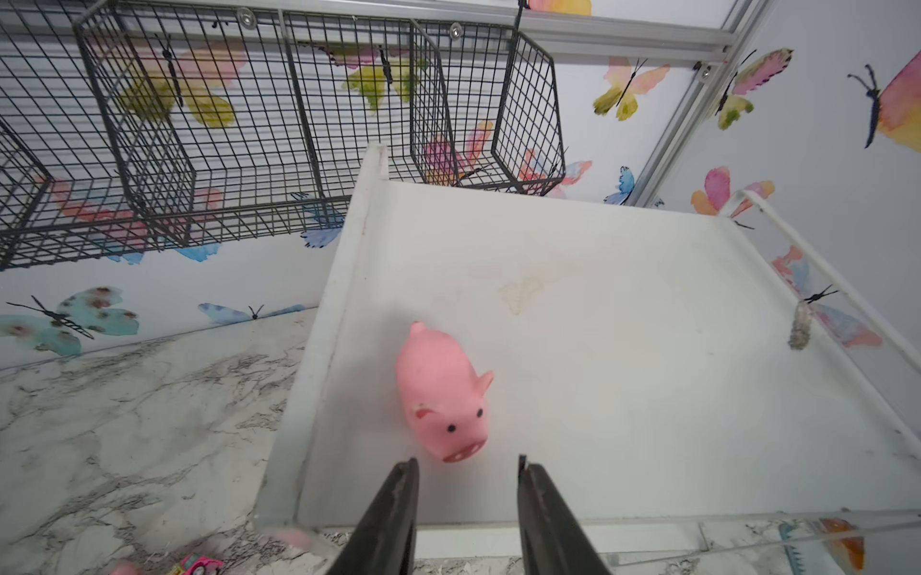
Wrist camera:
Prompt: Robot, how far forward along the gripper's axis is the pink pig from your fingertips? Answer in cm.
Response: 2.4

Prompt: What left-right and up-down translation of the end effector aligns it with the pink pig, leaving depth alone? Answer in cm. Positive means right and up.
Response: (-0.8, +0.9)

